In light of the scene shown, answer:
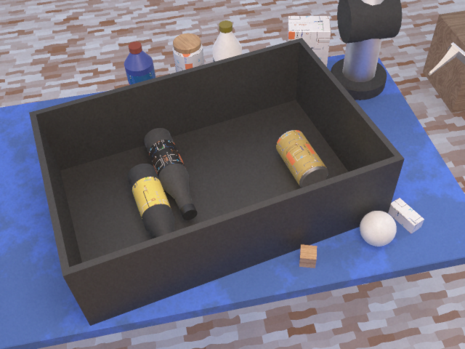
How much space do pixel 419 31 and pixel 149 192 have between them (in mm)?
2173

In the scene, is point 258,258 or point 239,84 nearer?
point 258,258

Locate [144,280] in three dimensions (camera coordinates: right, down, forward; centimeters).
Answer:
(-14.8, 17.8, 88.7)

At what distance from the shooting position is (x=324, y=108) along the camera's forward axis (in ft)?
3.763

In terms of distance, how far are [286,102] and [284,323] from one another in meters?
0.781

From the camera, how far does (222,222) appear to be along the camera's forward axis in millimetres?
853

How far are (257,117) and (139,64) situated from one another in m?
0.301

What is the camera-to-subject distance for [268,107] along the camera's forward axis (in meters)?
1.271

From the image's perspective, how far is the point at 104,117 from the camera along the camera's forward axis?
1.108 metres

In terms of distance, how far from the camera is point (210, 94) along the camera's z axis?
3.848ft

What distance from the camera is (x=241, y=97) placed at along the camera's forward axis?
3.985ft

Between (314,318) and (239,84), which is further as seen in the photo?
(314,318)

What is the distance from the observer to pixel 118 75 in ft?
8.493

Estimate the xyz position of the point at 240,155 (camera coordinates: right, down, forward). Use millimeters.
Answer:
(17, -41, 1173)

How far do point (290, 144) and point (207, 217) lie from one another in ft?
0.756

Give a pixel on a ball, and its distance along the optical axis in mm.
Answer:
(378,228), 962 mm

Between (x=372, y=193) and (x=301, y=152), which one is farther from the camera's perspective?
(x=301, y=152)

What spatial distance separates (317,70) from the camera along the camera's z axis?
1.119m

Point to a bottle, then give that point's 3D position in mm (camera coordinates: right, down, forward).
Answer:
[151,200], at (-157, 50, 1023)
